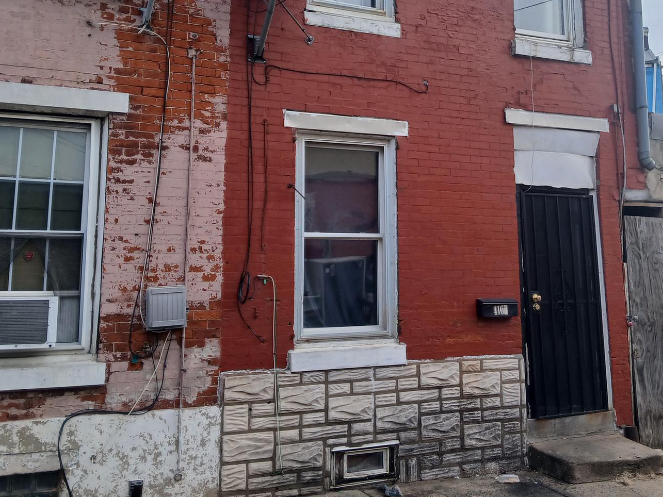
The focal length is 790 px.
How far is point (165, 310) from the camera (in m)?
5.62
